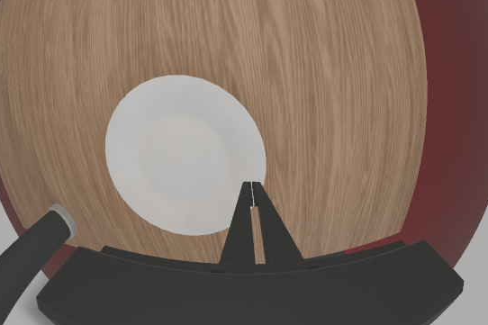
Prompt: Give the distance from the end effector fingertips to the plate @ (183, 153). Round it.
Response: The plate is 13 cm away.

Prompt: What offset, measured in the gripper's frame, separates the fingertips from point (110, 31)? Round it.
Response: Point (110, 31) is 19 cm left, 18 cm up and 10 cm forward.

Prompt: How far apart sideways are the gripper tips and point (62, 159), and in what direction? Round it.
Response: Something like 35 cm left.

